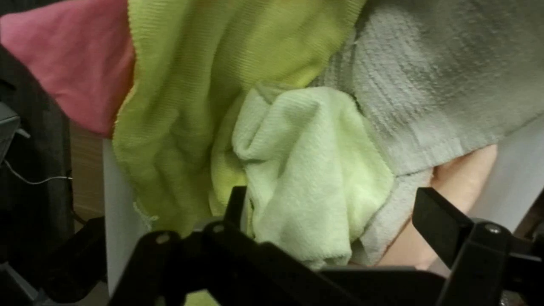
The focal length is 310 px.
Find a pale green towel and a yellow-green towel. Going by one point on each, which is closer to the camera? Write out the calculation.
Pale green towel: pixel (314, 170), depth ≈ 18.4 cm
Yellow-green towel: pixel (170, 127), depth ≈ 21.0 cm
Comparison: 18.4 < 21.0
Closer: pale green towel
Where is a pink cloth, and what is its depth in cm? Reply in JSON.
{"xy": [80, 63], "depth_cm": 18.6}
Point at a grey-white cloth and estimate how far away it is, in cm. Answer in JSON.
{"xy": [433, 85], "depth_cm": 19.2}
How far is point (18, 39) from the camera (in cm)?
18.2
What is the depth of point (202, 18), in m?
0.176
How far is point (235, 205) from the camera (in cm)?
13.5
